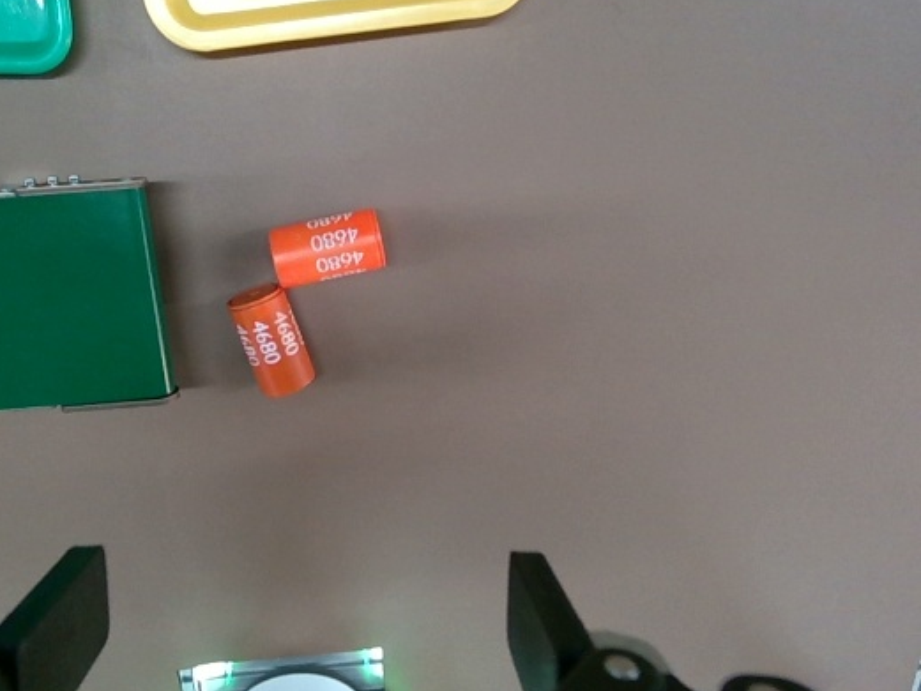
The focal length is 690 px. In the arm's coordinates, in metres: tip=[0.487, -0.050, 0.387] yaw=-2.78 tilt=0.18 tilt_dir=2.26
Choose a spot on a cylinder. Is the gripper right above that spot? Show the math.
Cylinder: at (271, 334)
Where the gripper would land: (311, 265)
Error right in the picture ≈ -0.032 m
Error up in the picture ≈ -0.052 m
Picture right, in the arm's axes = (cos(yaw), sin(yaw)) = (cos(-2.78), sin(-2.78)) = (-0.935, -0.354)
Picture up, in the arm's axes = (-sin(yaw), cos(yaw)) = (0.354, -0.935)
Move = error right × picture right + error up × picture up = -0.032 × (-0.935, -0.354) + (-0.052) × (0.354, -0.935) = (0.012, 0.060) m
Goal = tip + move = (0.487, -0.050) + (0.012, 0.060) = (0.499, 0.010) m
Length of the move = √(0.012² + 0.060²) = 0.061 m
Lined up (within 0.02 m)? 0.061 ≥ 0.02, so no
